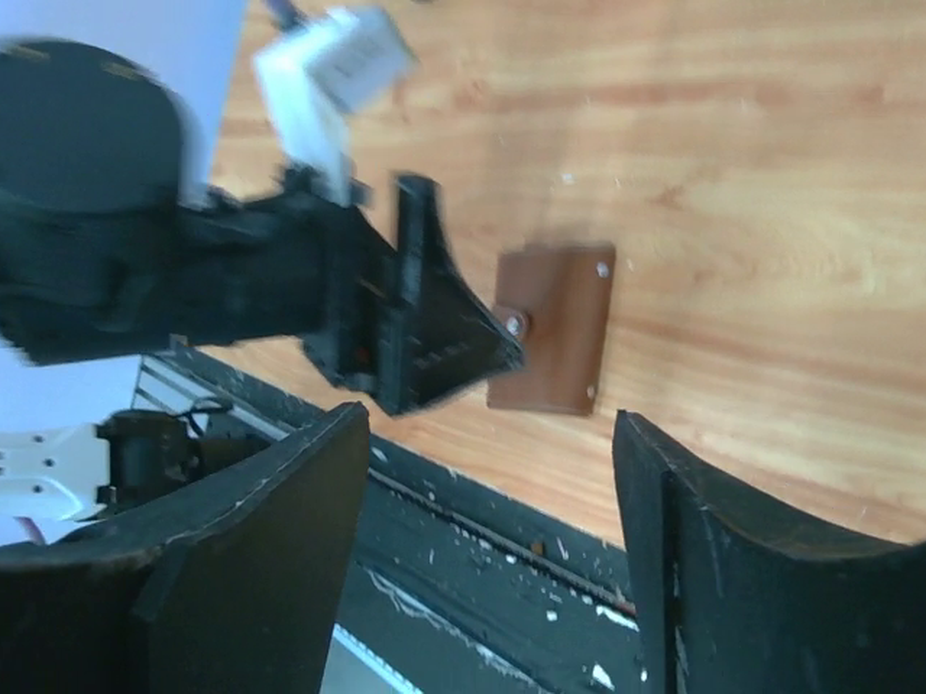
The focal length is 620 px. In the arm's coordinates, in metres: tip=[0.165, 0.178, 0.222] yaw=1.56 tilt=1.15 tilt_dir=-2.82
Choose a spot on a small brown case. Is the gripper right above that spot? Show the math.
Small brown case: at (556, 278)
Going straight down, the gripper lands at: (755, 433)
Gap right in the image ≈ -0.111 m
Gap up in the image ≈ 0.098 m
Image right, in the arm's axes = (cos(yaw), sin(yaw)) = (cos(1.56), sin(1.56)) = (0.011, 1.000)
Image up, in the arm's axes = (-sin(yaw), cos(yaw)) = (-1.000, 0.011)
Move = gap right × image right + gap up × image up = -0.111 × (0.011, 1.000) + 0.098 × (-1.000, 0.011) = (-0.099, -0.110) m
New position = tip + move = (0.165, 0.178) + (-0.099, -0.110) = (0.066, 0.068) m
Length of the move = √((-0.099)² + (-0.110)²) = 0.148 m
Lined up (within 0.02 m)? 0.148 ≥ 0.02, so no
